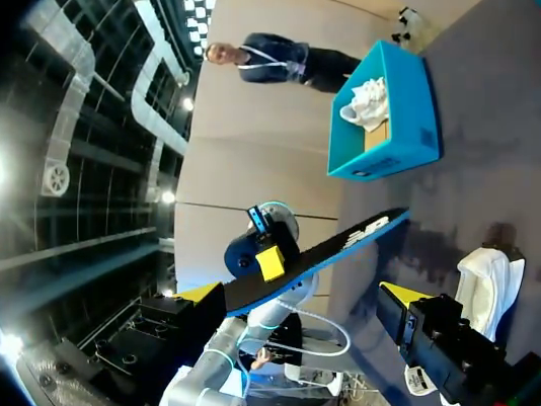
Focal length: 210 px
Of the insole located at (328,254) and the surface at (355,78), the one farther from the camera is the surface at (355,78).
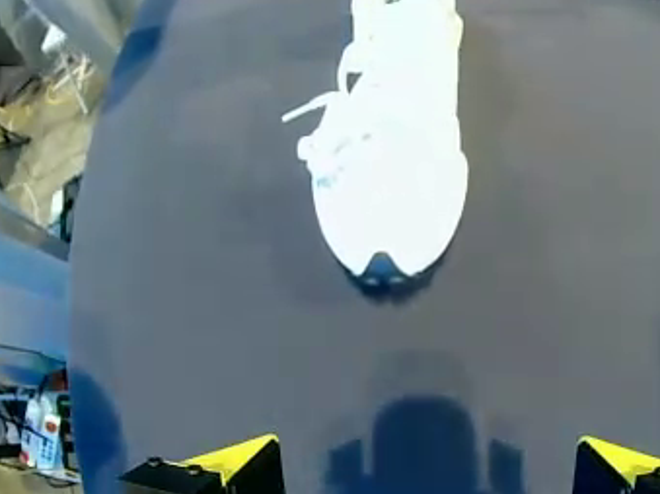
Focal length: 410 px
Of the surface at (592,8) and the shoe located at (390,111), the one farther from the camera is the surface at (592,8).
